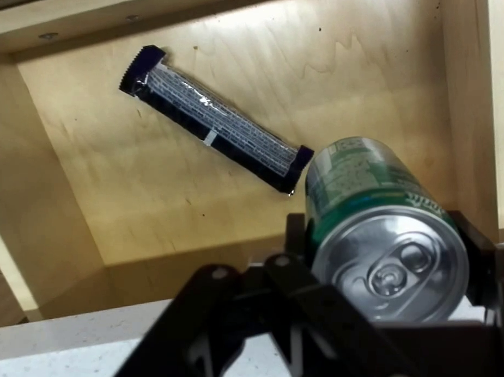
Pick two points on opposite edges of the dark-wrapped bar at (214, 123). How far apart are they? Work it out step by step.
Physical span: about 3.8 cm
Edge pixels: (203, 142), (228, 102)
Span in pixels = sqrt((228 - 203)^2 + (142 - 102)^2) = 47 px
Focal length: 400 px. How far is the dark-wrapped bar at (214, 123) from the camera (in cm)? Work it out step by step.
Distance from the camera = focal length * physical span / span in pixels = 400 * 3.8 / 47 = 32.3 cm
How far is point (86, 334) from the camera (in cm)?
23.3
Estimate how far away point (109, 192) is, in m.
0.36
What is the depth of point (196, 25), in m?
0.31
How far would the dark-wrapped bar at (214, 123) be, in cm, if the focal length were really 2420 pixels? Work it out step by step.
Distance from the camera = focal length * physical span / span in pixels = 2420 * 3.8 / 47 = 195.7 cm
